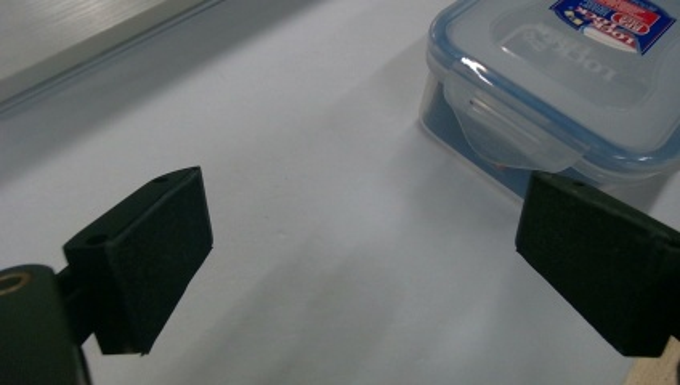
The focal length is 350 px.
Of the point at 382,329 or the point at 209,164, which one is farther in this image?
the point at 209,164

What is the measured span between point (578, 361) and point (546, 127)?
3.21 inches

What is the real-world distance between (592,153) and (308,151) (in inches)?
4.27

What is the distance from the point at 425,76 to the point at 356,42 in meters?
0.046

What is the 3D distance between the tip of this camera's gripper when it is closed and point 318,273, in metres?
0.041

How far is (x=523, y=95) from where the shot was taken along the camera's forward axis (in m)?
0.117

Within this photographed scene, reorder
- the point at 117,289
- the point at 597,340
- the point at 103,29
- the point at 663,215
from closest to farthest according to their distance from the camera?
1. the point at 117,289
2. the point at 597,340
3. the point at 663,215
4. the point at 103,29

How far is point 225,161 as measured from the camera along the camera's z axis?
15.9 cm

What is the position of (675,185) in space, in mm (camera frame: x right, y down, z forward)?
(153, -3, 158)

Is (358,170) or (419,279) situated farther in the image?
(358,170)

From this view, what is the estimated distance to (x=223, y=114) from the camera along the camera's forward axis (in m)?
0.173

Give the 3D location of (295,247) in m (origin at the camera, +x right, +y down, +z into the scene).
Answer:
(-0.018, 0.022, 0.139)

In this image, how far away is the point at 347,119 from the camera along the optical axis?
0.567 ft

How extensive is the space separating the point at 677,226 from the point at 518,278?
7.7 centimetres

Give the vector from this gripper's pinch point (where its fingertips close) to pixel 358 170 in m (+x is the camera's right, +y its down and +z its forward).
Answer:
(-0.002, -0.012, 0.046)

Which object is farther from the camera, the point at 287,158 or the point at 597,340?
the point at 287,158

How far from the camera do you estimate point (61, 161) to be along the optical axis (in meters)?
0.158

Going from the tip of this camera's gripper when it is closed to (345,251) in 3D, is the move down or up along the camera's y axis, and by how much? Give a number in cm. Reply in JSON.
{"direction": "down", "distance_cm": 2.1}

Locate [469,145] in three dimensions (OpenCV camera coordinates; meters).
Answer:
(0.057, -0.021, 0.155)

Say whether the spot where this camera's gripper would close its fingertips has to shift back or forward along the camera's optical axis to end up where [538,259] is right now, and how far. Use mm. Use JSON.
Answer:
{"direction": "back", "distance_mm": 24}

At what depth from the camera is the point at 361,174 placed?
15.7cm

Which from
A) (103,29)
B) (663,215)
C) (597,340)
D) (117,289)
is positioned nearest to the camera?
(117,289)

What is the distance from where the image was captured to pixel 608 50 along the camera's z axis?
0.412 ft

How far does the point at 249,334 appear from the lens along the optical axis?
0.122m

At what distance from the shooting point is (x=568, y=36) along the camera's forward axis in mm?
131

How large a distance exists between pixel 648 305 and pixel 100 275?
0.323 feet

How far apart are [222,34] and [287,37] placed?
0.127ft
